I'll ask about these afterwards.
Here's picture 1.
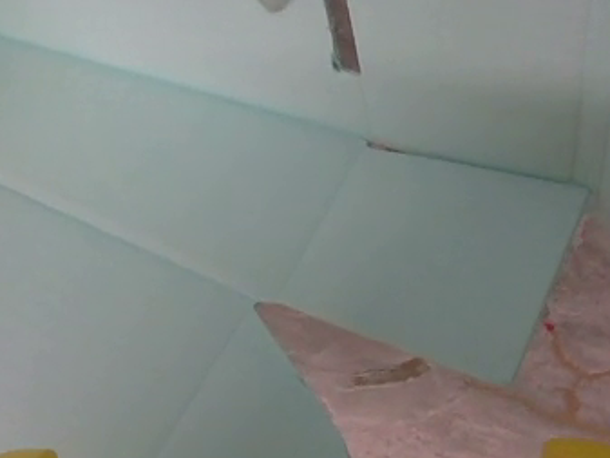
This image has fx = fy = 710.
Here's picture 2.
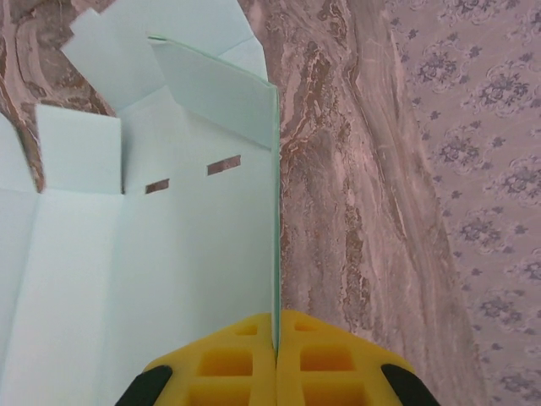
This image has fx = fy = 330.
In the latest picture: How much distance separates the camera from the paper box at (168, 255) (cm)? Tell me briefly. I'd estimate 14.6 centimeters.
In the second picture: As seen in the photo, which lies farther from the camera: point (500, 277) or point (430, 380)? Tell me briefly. Point (500, 277), I'd say.
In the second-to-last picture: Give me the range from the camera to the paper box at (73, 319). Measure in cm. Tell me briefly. It's about 13.8 centimeters away.
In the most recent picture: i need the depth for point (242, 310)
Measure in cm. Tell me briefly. It's roughly 12.1 centimeters from the lens.
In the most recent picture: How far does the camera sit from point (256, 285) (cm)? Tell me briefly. Maybe 12.0 centimeters.
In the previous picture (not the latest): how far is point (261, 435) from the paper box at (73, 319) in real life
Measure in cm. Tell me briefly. I get 4.6 centimeters.
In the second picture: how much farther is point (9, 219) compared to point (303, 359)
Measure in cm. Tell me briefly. Something like 8.4 centimeters.
